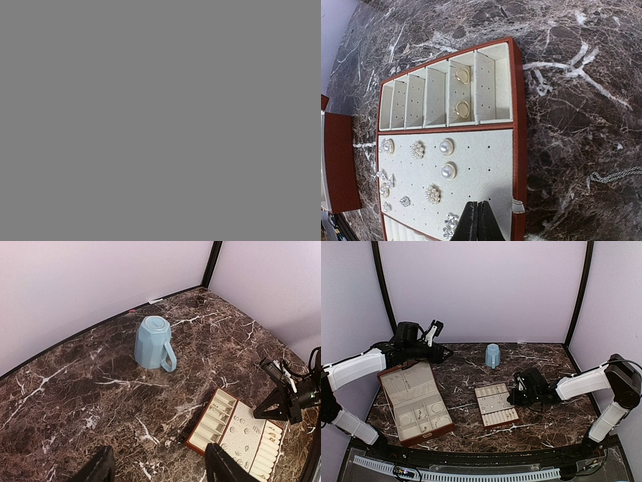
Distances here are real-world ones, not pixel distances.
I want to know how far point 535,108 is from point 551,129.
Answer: Roughly 18 millimeters in a straight line.
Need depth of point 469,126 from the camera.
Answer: Roughly 112 millimeters.
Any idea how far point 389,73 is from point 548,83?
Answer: 203 millimeters or so.
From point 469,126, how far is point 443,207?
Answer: ~63 millimeters
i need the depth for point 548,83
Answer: 112 millimeters.
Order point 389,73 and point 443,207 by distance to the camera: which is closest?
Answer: The closer one is point 443,207.
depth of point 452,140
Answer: Estimated at 116 millimeters.
